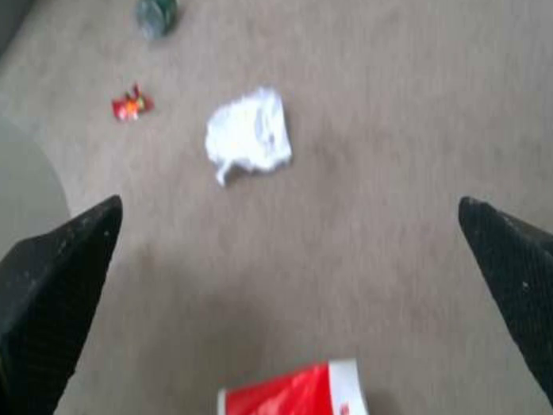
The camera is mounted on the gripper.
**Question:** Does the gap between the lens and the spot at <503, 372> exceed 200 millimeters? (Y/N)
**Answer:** Y

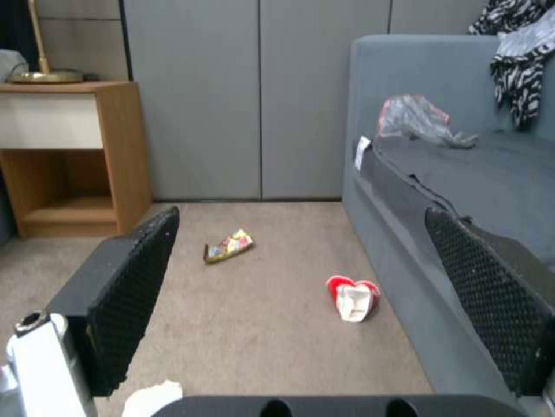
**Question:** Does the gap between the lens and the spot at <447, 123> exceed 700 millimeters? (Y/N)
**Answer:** Y

